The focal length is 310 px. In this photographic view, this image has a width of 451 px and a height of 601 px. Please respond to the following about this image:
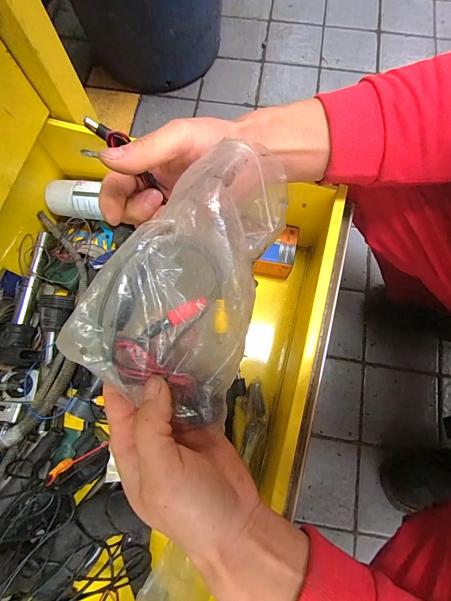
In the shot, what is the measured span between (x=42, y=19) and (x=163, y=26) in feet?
1.719

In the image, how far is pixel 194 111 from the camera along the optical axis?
824 mm

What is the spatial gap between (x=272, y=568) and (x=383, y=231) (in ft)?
1.203

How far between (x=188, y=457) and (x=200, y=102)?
0.905 m

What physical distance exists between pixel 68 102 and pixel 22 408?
0.372 meters

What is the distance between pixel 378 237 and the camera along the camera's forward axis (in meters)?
0.401

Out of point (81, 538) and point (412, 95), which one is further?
point (81, 538)

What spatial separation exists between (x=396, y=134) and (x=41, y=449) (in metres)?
0.514

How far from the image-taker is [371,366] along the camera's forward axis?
2.153 feet

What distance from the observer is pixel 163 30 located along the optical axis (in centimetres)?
68.8

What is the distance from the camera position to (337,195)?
1.138 feet

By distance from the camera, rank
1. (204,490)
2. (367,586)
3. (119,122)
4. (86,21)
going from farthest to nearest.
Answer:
(119,122) → (86,21) → (367,586) → (204,490)

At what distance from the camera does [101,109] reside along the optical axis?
2.694 feet

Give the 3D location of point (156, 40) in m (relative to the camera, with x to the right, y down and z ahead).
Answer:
(-0.158, -0.597, 0.709)

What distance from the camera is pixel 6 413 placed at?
0.376 m

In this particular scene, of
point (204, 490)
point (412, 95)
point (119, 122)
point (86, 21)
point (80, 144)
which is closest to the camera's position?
point (204, 490)

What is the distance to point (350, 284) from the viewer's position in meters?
0.702

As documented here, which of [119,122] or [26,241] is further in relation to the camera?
[119,122]

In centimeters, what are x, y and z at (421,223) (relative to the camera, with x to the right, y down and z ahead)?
(23.1, -9.1, 36.4)

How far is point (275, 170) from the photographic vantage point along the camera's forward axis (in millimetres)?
234

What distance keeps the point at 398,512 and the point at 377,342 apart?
0.323m

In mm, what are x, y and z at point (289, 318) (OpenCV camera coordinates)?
(96, 28, 463)

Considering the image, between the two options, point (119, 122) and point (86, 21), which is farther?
point (119, 122)
